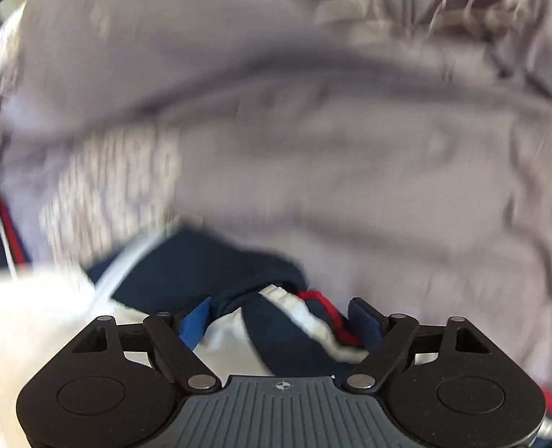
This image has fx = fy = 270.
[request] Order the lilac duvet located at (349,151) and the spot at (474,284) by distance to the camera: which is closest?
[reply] The spot at (474,284) is closest.
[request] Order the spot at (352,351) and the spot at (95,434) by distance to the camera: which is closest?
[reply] The spot at (95,434) is closest.
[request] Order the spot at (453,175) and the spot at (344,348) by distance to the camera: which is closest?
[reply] The spot at (344,348) is closest.
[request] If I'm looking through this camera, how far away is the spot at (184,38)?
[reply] Its depth is about 165 millimetres.
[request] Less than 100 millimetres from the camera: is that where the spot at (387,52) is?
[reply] no
